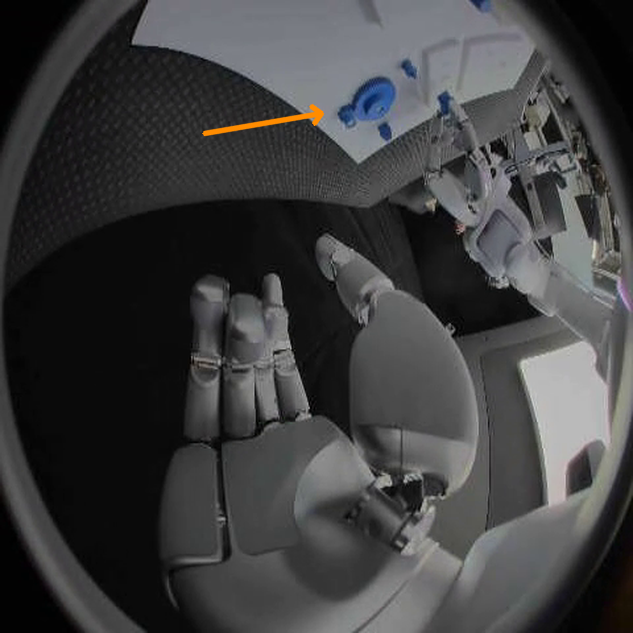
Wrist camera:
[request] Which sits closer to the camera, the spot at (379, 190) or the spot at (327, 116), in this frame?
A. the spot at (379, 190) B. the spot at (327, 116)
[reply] B
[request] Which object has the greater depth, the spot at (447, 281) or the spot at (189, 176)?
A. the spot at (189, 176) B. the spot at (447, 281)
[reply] B
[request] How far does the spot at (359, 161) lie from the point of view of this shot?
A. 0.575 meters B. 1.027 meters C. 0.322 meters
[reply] C
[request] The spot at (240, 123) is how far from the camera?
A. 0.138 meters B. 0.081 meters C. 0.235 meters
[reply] A
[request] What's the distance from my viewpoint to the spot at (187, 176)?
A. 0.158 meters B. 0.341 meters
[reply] A
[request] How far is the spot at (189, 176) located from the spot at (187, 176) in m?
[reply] 0.002 meters
